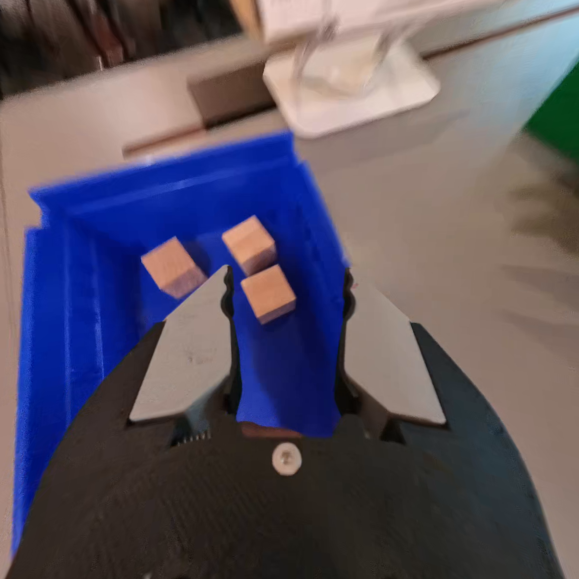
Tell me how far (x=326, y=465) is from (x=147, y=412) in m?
0.045

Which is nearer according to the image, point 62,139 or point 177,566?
point 177,566

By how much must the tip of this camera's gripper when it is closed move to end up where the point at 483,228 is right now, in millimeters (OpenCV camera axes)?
(231, -58, 136)

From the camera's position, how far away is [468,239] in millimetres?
284

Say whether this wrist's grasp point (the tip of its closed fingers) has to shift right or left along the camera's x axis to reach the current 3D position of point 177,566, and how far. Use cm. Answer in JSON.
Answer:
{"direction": "left", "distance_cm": 1.7}

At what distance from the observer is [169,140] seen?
0.335 metres

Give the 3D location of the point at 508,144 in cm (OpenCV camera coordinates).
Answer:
(29.5, -19.5, 32.7)

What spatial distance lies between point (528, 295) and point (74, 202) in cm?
44.8

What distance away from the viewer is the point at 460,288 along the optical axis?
266 millimetres

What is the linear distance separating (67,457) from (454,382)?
0.098 meters

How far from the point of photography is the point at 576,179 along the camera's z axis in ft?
1.012

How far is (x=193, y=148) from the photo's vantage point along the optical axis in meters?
0.331

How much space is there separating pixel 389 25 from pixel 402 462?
329 millimetres

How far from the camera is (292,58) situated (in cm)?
38.0

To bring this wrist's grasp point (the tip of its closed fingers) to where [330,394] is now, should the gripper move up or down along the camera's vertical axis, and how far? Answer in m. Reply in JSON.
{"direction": "down", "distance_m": 0.115}

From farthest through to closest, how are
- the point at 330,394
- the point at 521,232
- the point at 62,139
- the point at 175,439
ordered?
the point at 62,139
the point at 521,232
the point at 330,394
the point at 175,439

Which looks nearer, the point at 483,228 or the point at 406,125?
the point at 483,228

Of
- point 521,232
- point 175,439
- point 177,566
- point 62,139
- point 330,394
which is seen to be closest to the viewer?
point 177,566

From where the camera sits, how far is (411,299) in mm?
263

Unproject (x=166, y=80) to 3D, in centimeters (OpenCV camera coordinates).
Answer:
(-18.9, -32.2, 37.3)

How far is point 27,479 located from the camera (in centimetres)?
13.0

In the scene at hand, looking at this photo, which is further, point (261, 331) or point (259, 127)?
point (259, 127)

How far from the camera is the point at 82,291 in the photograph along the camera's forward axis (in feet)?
0.655

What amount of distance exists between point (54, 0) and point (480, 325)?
3149mm

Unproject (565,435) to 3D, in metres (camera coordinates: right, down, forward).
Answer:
(0.253, 0.134, 0.223)

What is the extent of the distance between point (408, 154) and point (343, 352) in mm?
347

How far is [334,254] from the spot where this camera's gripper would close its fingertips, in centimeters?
4.2
